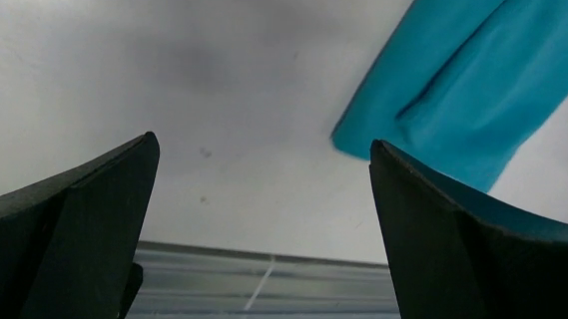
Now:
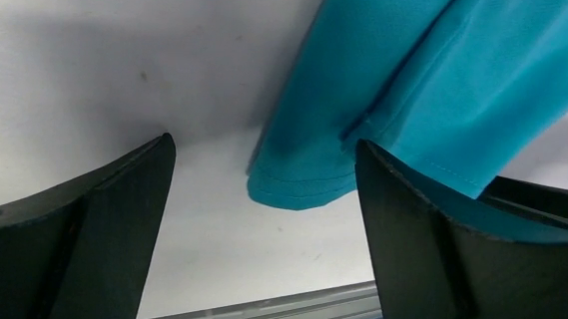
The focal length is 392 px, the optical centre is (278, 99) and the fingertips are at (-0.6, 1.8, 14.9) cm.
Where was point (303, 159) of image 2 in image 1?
[369, 129]
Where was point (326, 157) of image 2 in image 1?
[385, 128]
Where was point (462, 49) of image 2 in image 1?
[473, 72]
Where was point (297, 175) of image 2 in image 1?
[363, 141]
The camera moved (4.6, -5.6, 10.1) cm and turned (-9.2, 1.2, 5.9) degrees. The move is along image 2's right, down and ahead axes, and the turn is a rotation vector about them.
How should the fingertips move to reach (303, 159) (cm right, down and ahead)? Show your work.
Same point in image 1: (369, 129)
Lens distortion: small
Without the rotation = (369, 129) rotated by (9.2, -1.2, -5.9) degrees = (360, 57)
Parallax in y = 57 - 159 = -102 px
Pixels from centre = 57 - 99 = -42 px
Depth = (focal length * move down - pixels from centre * move ahead) / parallax = (392 * (-5.6) - (-42) * 10.1) / (-102) = (-2195.2 - (-424.2)) / (-102) = -1771 / (-102) = 17.4 cm
Right of the camera = (x - centre x) * depth / focal length = (303 - 278) * 17.4 / 392 = 1.1 cm
Down from the camera = (y - centre y) * depth / focal length = (159 - 99) * 17.4 / 392 = 2.7 cm
From the fingertips = (right, down, depth) - fingertips = (1.1, 2.7, 17.4) - (-0.6, 1.8, 14.9) = (1.7, 0.9, 2.5) cm
Between the fingers? no
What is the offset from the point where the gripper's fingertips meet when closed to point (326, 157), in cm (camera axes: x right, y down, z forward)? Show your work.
Same point in image 1: (385, 128)
Lens distortion: small
Without the rotation = (385, 128) rotated by (9.2, -1.2, -5.9) degrees = (376, 54)
Parallax in y = 54 - 157 = -103 px
Pixels from centre = 54 - 99 = -45 px
Depth = (focal length * move down - pixels from centre * move ahead) / parallax = (392 * (-5.6) - (-45) * 10.1) / (-103) = (-2195.2 - (-454.5)) / (-103) = -1740.7 / (-103) = 16.9 cm
Right of the camera = (x - centre x) * depth / focal length = (326 - 278) * 16.9 / 392 = 2.1 cm
Down from the camera = (y - centre y) * depth / focal length = (157 - 99) * 16.9 / 392 = 2.5 cm
From the fingertips = (right, down, depth) - fingertips = (2.1, 2.5, 16.9) - (-0.6, 1.8, 14.9) = (2.7, 0.7, 2.0) cm
Between the fingers? no
